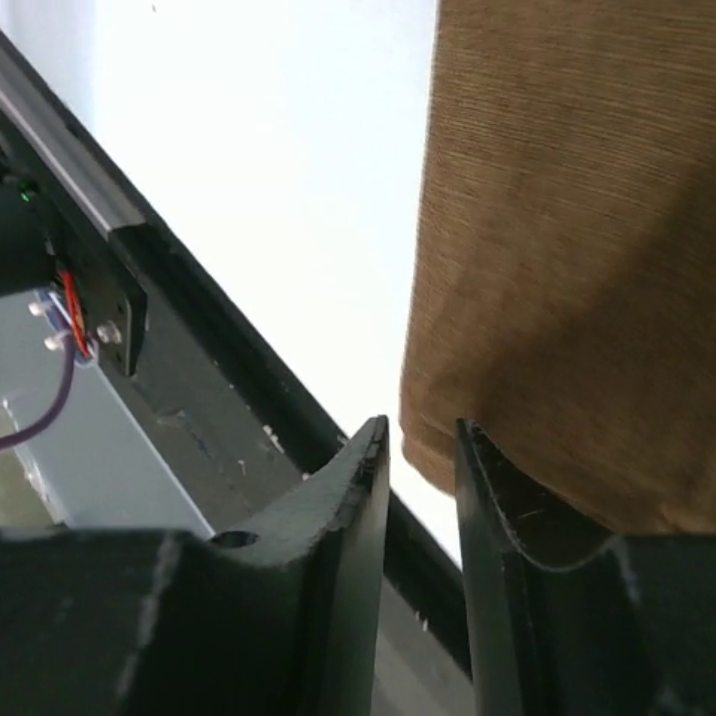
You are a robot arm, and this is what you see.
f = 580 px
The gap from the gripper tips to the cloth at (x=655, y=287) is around 6.6 cm.
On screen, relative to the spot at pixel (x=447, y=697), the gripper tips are higher.
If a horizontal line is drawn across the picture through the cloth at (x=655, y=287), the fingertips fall below it.
